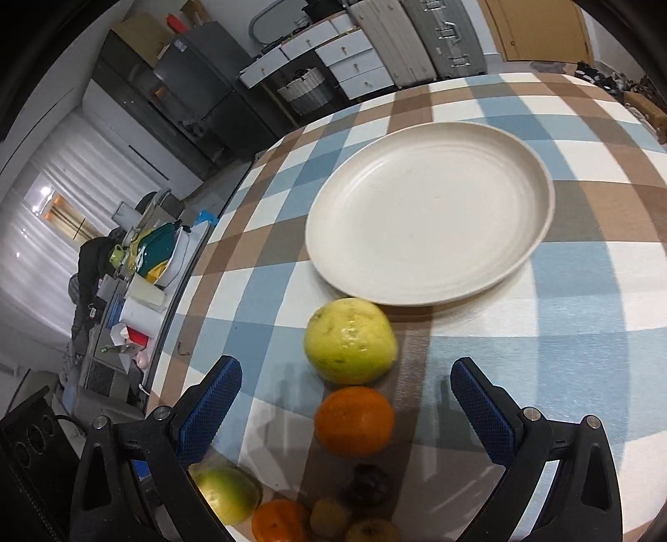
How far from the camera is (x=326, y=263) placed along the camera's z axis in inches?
7.42

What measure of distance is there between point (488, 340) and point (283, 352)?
0.489 feet

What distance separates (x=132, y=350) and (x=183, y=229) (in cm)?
45.8

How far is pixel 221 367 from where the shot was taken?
0.095 metres

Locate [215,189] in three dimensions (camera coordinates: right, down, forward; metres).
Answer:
(-1.377, -1.053, 2.319)

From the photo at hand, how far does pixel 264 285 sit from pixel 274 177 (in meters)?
0.226

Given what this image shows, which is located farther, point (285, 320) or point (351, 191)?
point (351, 191)

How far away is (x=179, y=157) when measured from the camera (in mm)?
2220

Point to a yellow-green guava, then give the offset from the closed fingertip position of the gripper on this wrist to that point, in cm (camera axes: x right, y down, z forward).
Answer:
(350,339), offset (0.1, -1.2, -0.8)

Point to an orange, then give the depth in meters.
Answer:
[354, 419], 0.111 meters

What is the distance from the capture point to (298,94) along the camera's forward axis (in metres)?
1.438

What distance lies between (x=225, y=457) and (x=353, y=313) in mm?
178

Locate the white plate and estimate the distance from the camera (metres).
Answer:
(429, 213), 0.186 metres

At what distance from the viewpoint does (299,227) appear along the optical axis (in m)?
0.269

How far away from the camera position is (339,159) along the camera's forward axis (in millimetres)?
307

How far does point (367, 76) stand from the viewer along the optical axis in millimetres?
1270

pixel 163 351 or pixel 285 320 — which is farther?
pixel 163 351

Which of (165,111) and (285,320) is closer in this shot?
(285,320)

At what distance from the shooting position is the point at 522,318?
12.1cm

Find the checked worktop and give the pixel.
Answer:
(584, 292)

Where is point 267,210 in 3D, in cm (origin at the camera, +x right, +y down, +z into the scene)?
(-10.8, -10.8, 33.1)
